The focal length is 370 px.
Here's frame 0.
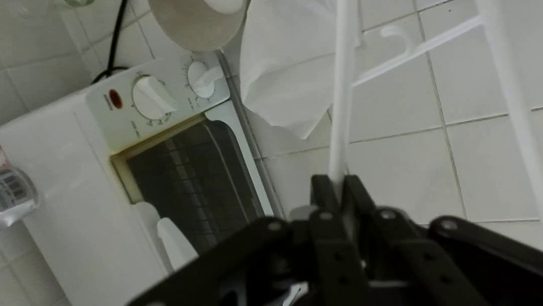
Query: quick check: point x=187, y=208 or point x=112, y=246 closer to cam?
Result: Checking point x=187, y=208 against point x=112, y=246, the one with less depth is point x=112, y=246.
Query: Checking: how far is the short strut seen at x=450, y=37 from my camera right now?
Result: In this image, the depth of the short strut seen at x=450, y=37 is roughly 32.4 cm.
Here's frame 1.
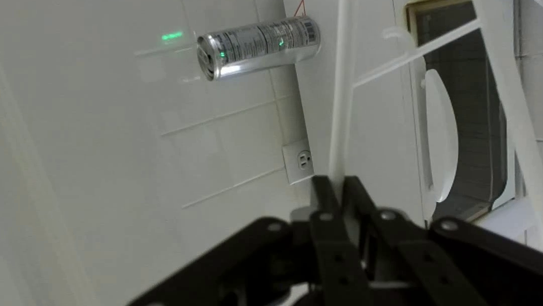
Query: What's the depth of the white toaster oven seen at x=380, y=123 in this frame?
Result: The depth of the white toaster oven seen at x=380, y=123 is 45.2 cm.
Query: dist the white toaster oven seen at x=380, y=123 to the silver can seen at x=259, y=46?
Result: As the crow flies, the white toaster oven seen at x=380, y=123 to the silver can seen at x=259, y=46 is 17.6 cm.
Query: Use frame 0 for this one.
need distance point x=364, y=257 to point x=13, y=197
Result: Measured point to point, point x=364, y=257 and point x=13, y=197 are 37.7 cm apart.
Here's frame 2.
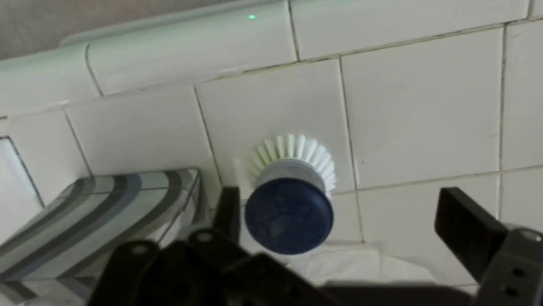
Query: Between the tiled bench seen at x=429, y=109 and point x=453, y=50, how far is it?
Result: The actual distance between point x=453, y=50 and the tiled bench seen at x=429, y=109 is close to 4.3 cm.
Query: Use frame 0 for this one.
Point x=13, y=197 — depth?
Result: Judging by eye, point x=13, y=197 is 37.0 cm from the camera.
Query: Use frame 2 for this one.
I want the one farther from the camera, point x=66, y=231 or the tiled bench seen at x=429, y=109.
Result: When point x=66, y=231 and the tiled bench seen at x=429, y=109 are compared by camera distance, the farther is the tiled bench seen at x=429, y=109.
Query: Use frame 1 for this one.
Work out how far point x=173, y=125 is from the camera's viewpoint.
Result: Seen from the camera, point x=173, y=125 lies at a depth of 53.8 cm.
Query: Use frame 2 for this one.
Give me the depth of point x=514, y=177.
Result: From where the picture was taken, point x=514, y=177 is about 29.2 cm away.
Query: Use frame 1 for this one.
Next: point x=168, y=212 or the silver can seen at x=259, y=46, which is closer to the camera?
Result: Comparing point x=168, y=212 and the silver can seen at x=259, y=46, the smaller distance from the camera belongs to the silver can seen at x=259, y=46.
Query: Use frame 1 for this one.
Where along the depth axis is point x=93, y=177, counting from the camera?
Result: From where the picture was taken, point x=93, y=177 is about 49.9 cm away.
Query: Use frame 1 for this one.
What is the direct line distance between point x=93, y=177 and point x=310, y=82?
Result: Straight-line distance, point x=93, y=177 to point x=310, y=82: 33.6 cm.
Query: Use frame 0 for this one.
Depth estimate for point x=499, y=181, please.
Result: In camera coordinates, point x=499, y=181 has a depth of 35.9 cm.
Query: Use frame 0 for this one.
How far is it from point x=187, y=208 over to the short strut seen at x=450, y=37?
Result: The direct distance between point x=187, y=208 and the short strut seen at x=450, y=37 works out to 37.5 cm.
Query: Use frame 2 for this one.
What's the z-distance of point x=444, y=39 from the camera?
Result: The photo places point x=444, y=39 at a depth of 25.5 cm.
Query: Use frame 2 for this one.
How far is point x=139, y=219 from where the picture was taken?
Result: The distance from the camera to point x=139, y=219 comes out to 24.5 cm.
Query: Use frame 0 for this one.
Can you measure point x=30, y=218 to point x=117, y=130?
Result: The estimated distance from point x=117, y=130 to point x=30, y=218 is 20.9 cm.
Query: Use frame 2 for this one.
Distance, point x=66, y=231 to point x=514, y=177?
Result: From point x=66, y=231 to point x=514, y=177 it is 33.1 cm.
